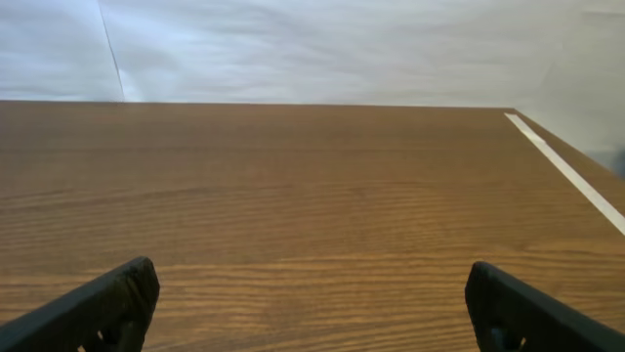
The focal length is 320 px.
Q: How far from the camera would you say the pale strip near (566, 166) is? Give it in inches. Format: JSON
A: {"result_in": 20}
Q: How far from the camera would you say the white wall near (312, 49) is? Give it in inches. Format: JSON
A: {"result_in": 22}
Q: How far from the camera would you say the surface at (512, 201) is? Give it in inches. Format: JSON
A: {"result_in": 16}
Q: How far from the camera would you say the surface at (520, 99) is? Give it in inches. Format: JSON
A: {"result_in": 26}
